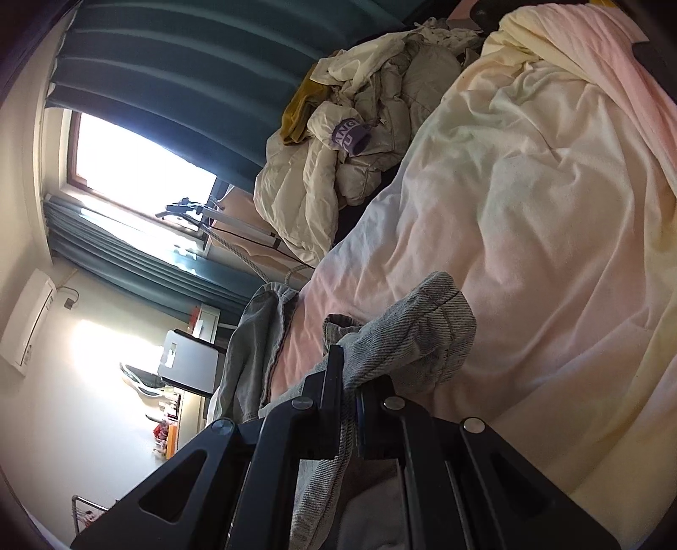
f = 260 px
Q: Which is the closer of the two, the surface at 277,165 or the surface at 255,157?
A: The surface at 277,165.
Q: Which is the closer of the two, the surface at 224,226 or the surface at 464,190?
A: The surface at 464,190.
Q: Which is the closer of the two, the surface at 332,291 or the surface at 541,222?
A: The surface at 541,222.
Q: If you measured straight from the surface at 224,226 to the surface at 277,165 with a ruler, what would you get? Roughly is fine.
A: 49 cm.
